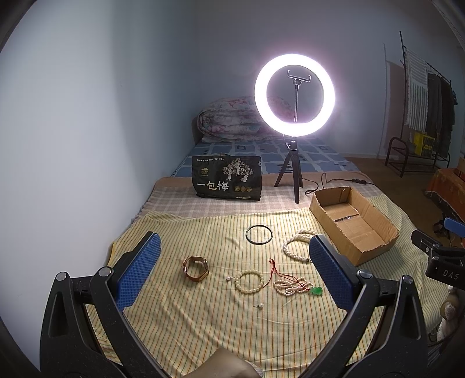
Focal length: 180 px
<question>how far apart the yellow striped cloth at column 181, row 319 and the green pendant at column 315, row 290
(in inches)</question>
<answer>I get 10.6 inches.</answer>
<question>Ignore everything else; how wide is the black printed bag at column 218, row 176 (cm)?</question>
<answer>Probably around 14.4 centimeters.</answer>
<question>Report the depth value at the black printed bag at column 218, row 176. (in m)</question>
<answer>0.598 meters from the camera.</answer>
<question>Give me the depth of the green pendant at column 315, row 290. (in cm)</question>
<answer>28.9 centimeters from the camera.</answer>
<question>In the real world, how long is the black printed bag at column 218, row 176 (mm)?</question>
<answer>I'd say 239 millimeters.</answer>
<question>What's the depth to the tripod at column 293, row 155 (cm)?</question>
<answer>Around 56.6 centimeters.</answer>
